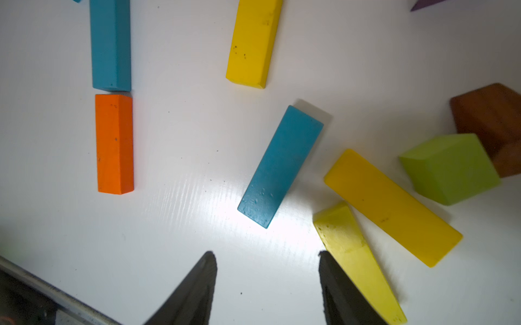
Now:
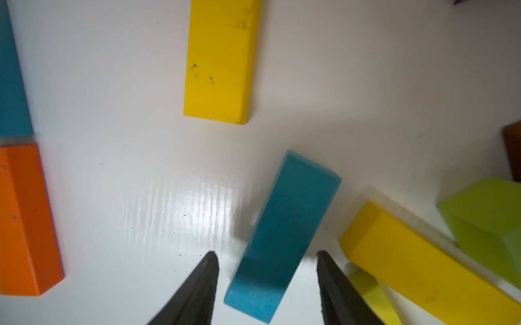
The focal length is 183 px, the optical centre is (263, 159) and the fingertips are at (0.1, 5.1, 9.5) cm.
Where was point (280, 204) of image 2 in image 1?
[280, 140]
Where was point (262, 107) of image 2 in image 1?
[276, 78]
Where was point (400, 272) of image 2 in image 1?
[362, 196]
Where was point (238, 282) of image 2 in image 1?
[248, 194]
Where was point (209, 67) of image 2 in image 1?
[244, 47]
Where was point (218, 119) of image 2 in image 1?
[246, 84]
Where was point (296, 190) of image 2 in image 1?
[292, 132]
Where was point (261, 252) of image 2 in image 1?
[265, 174]
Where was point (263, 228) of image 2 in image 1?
[267, 157]
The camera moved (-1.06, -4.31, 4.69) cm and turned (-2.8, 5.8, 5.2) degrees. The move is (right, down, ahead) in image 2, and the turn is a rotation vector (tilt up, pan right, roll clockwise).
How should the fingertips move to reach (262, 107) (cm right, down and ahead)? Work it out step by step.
Same point in image 1: (276, 78)
Lens distortion: small, but non-square pixels can throw off triangulation
Depth by eye ≈ 10.1 cm
Right of the camera ≈ -0.1 cm
Down from the camera ≈ -2.7 cm
From the fingertips = (right, down, depth) - fingertips = (-0.1, -2.7, 10.1) - (0.1, 5.1, 9.5) = (-0.2, -7.8, 0.6) cm
If I closed now, would that point be between the fingertips? no
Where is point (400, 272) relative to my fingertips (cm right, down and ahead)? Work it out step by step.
Same point in image 1: (362, 196)
Lens distortion: small
Corrected for the turn = (362, 196) rotated by (2.8, -5.8, -5.2) degrees = (341, 177)
Shift in y = 177 - 272 = -95 px
Pixels from centre = 177 - 159 = 18 px
Depth = (focal length × move down - pixels from centre × move ahead) / shift = (183 × (-4.31) - 18 × 4.69) / (-95) = (-788.73 - 84.42) / (-95) = -873.15 / (-95) = 9.2 cm
Right of the camera ≈ 6.9 cm
Down from the camera ≈ 5.3 cm
From the fingertips = (right, down, depth) - fingertips = (6.9, 5.3, 9.2) - (0.1, 5.1, 9.5) = (6.8, 0.2, -0.3) cm
If I closed now, would that point be between the fingertips? no
